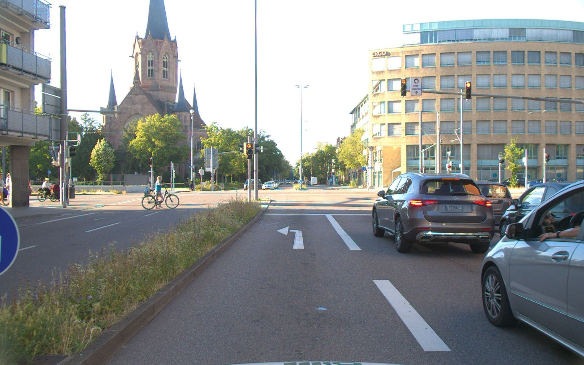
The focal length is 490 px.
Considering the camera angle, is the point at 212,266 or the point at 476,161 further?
the point at 476,161

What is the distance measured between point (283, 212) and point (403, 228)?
11438 millimetres

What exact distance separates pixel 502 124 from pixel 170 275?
8005 cm

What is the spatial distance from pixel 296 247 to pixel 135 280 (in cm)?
534

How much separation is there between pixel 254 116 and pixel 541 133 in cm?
6410

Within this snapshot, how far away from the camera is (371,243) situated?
38.4 ft

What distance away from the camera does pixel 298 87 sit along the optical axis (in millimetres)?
72555

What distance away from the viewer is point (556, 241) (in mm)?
4179

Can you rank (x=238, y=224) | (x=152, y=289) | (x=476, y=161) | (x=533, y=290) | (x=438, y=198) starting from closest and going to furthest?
1. (x=533, y=290)
2. (x=152, y=289)
3. (x=438, y=198)
4. (x=238, y=224)
5. (x=476, y=161)

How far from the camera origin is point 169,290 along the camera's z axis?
6091mm

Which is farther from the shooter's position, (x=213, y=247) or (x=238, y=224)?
(x=238, y=224)

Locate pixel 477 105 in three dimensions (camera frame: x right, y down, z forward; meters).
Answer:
(28.93, -11.37, 78.72)

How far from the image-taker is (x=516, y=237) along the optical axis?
4611 mm

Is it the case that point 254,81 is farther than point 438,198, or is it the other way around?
point 254,81

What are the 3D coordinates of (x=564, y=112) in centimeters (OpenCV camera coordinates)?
(4333, -1023, 7934)

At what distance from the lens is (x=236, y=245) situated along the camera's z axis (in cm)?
1107

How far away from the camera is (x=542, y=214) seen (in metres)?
4.57

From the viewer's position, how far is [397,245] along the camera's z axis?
11295 millimetres

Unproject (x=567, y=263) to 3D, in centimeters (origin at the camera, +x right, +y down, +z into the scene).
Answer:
(220, 65, 399)

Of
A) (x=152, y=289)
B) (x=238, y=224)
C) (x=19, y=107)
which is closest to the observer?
(x=152, y=289)

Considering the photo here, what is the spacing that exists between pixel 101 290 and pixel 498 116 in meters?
81.0

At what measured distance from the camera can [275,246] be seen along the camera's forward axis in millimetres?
10942

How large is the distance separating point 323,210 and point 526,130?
66.9 meters
